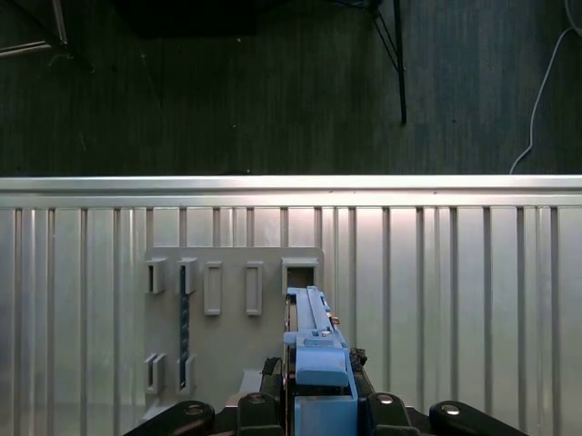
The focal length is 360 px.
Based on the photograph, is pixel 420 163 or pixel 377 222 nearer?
pixel 377 222

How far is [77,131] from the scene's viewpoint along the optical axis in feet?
4.113

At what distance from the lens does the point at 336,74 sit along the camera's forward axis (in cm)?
125.2

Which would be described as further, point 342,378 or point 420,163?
point 420,163

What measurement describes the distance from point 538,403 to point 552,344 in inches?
2.77

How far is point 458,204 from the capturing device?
42.1 cm

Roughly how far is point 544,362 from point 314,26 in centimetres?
121.5

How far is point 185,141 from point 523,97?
1203mm

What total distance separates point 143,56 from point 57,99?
340 millimetres

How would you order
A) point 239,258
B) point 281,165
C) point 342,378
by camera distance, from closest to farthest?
point 342,378
point 239,258
point 281,165

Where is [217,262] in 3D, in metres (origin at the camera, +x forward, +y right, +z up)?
(0.407, -0.083, -0.046)

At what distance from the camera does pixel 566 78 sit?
49.72 inches

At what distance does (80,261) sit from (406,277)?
384 millimetres

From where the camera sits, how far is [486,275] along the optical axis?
1.373 feet

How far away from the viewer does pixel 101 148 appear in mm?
1251

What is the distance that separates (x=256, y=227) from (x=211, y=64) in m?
1.027

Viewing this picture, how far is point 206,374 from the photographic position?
412 millimetres

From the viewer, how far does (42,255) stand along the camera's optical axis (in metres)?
0.421

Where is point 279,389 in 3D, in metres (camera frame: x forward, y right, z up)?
(0.126, -0.004, -0.059)

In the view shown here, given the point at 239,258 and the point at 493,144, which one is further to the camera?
the point at 493,144

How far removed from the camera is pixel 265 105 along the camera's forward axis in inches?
49.12

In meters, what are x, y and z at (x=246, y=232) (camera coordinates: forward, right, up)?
(0.421, -0.052, -0.013)

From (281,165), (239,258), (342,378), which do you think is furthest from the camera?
(281,165)
